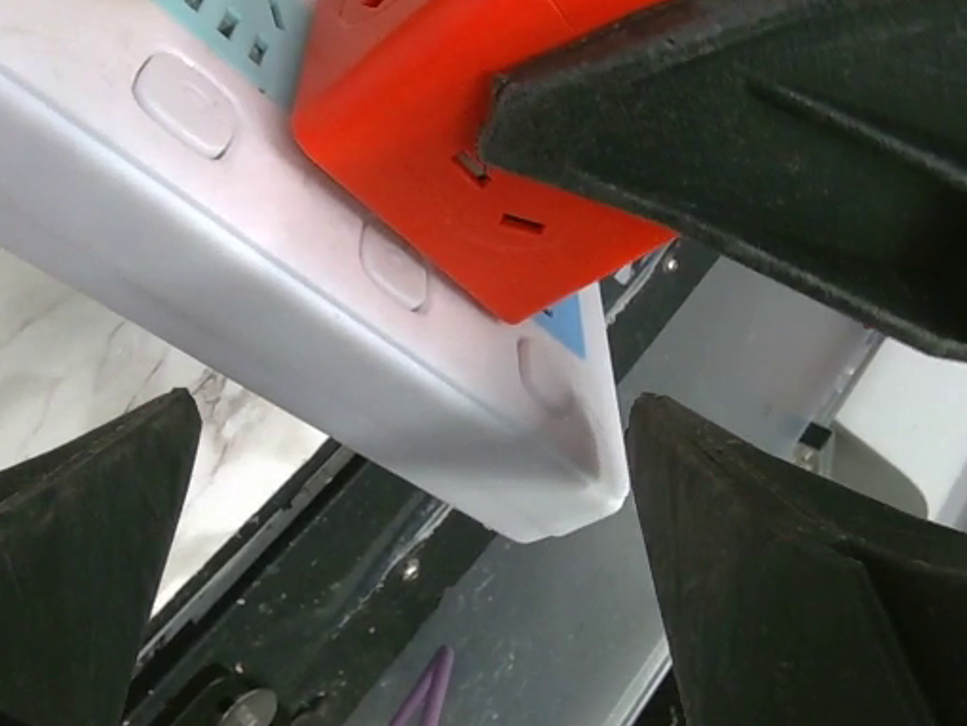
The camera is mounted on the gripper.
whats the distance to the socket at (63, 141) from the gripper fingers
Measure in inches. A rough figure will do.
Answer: 3 inches
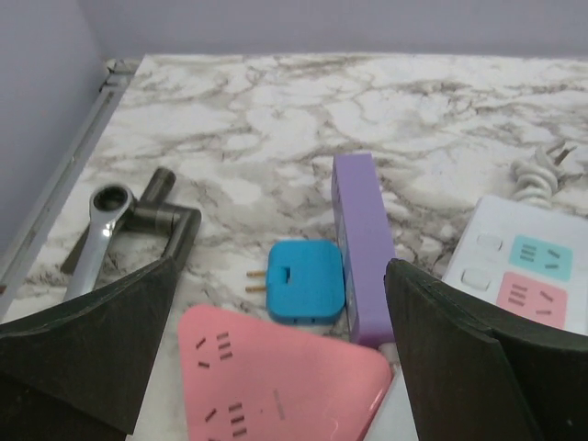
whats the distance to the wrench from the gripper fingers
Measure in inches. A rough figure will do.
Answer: 7 inches
